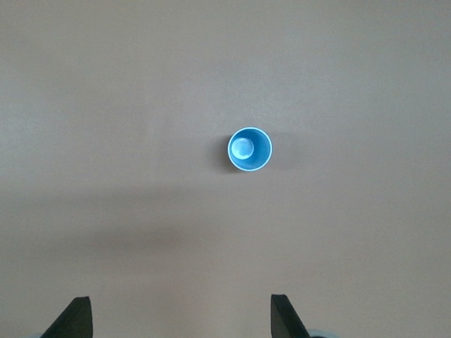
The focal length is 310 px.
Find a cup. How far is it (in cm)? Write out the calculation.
Location: (249, 147)
Edges: (249, 127), (249, 170)
Size in the image = 170 - 127 = 43 px
Real size ~ 8.4 cm
Depth = focal length * real size / size in the image = 310 * 8.4 / 43 = 60.6 cm
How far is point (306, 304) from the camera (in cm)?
70.3
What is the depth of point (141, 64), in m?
0.63
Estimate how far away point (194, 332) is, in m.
0.72
